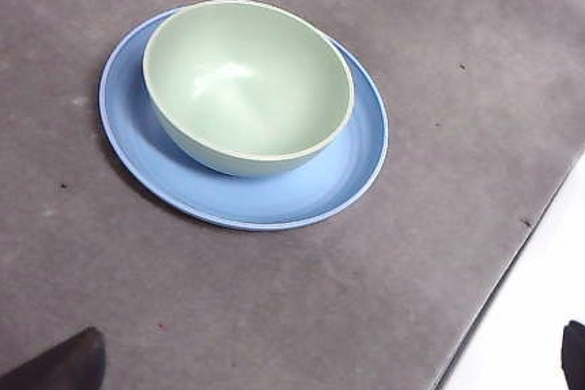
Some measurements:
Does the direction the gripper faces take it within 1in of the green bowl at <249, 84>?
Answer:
No.
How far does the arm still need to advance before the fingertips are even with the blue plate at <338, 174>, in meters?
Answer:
0.316m.
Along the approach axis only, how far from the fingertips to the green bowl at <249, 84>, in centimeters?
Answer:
36.1cm.
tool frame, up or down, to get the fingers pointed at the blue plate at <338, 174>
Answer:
Down.
